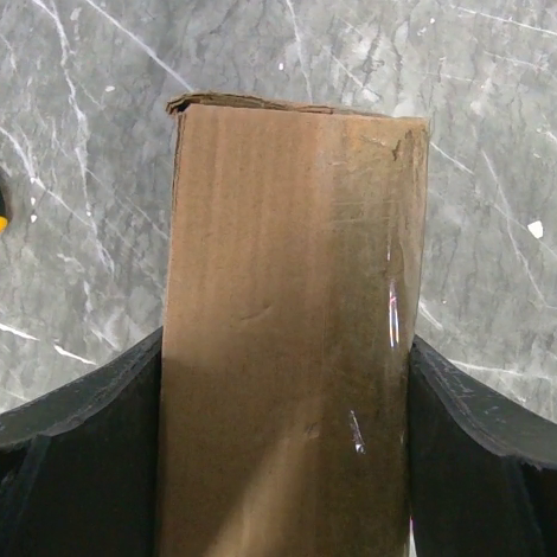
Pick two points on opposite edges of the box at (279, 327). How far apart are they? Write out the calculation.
Real span ≈ 5.9 cm
Edges: (165, 324), (412, 331)
Span in the image = √((412 − 165)² + (331 − 324)²) = 247 px
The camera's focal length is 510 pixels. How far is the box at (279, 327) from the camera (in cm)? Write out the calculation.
Depth = focal length × real span / span in the image = 510 × 5.9 / 247 = 12.2 cm
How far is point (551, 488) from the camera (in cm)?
5.3
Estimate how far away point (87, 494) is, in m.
0.08
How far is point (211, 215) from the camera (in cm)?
12.2
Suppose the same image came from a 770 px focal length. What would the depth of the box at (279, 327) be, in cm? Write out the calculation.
Depth = focal length × real span / span in the image = 770 × 5.9 / 247 = 18.4 cm
